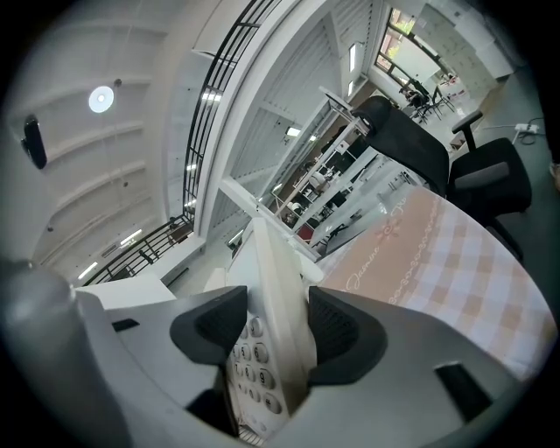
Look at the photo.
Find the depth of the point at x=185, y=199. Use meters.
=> 3.579 meters
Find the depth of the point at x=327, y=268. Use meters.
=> 0.558 meters
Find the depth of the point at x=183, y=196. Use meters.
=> 3.392 meters
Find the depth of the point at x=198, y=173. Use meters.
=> 2.782 meters
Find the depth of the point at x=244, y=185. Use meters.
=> 3.549 meters
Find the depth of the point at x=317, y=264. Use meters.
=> 0.666 meters
